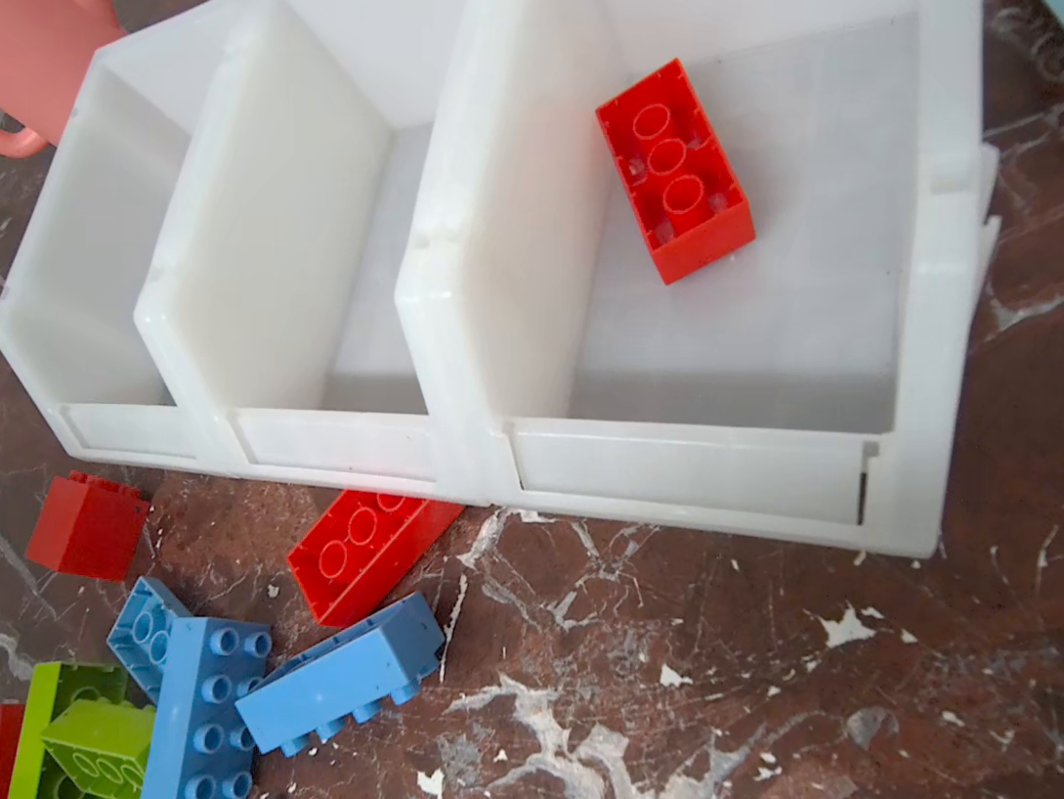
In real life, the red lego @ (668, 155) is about 6.7 centimetres long.
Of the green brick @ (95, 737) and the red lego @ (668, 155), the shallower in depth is the red lego.
